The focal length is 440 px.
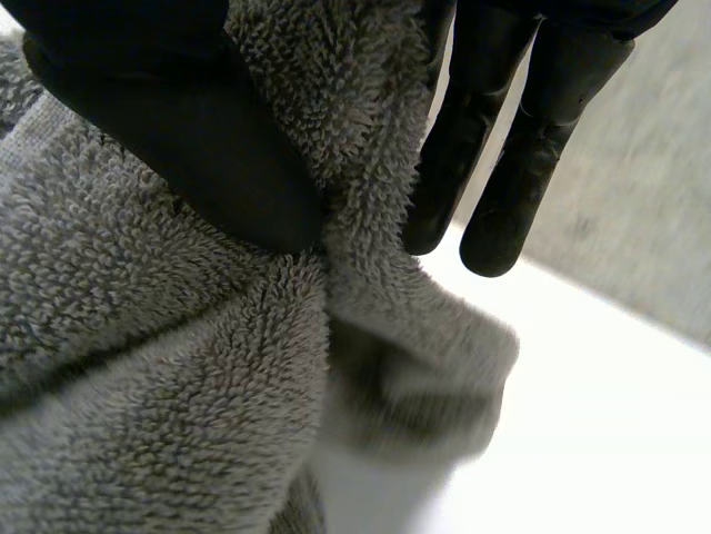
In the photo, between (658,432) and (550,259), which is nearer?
(658,432)

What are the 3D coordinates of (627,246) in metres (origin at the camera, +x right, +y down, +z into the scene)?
(0.350, -0.021, 0.551)

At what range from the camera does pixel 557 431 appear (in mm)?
357

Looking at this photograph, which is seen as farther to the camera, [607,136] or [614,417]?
[607,136]

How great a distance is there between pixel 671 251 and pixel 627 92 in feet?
0.654

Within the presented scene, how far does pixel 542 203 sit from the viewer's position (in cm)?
58.9

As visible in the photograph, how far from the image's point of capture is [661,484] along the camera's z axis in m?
0.339

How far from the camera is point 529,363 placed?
0.416 metres

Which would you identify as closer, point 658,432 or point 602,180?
point 658,432

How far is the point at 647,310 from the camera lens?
1.822 feet

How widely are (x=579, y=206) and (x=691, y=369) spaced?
226 millimetres

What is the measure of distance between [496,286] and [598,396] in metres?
0.160

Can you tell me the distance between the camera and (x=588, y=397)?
1.313 feet

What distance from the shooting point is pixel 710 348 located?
1.742 ft

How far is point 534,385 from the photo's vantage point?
1.293ft

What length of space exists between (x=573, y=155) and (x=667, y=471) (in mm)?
371

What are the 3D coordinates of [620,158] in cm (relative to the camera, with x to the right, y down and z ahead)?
(33.0, -12.9, 53.3)

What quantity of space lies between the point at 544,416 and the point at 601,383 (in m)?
0.098

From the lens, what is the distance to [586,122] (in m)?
0.542

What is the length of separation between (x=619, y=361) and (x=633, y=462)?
13.7 centimetres

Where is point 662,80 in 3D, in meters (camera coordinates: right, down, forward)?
(0.356, -0.209, 0.496)
